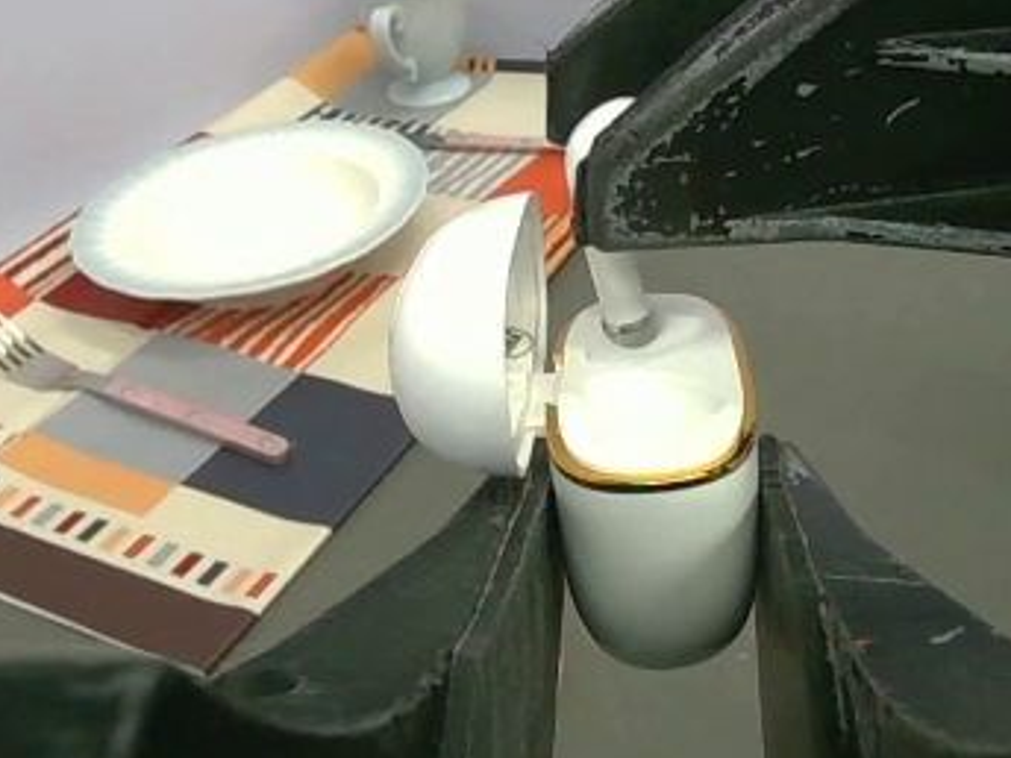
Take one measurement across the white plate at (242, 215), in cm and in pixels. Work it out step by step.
Actual size ≈ 20.1 cm
Opposite edges: (75, 240), (424, 191)
Apparent size = √((424 - 75)² + (240 - 191)²) = 352 px
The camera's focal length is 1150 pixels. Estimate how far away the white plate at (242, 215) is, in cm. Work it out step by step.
Depth = focal length × actual size / apparent size = 1150 × 20.1 / 352 = 65.7 cm
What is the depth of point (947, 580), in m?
0.469
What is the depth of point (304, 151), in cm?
75.0
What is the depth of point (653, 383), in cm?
12.6
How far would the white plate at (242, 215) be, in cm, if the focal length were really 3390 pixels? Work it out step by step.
Depth = focal length × actual size / apparent size = 3390 × 20.1 / 352 = 193.6 cm
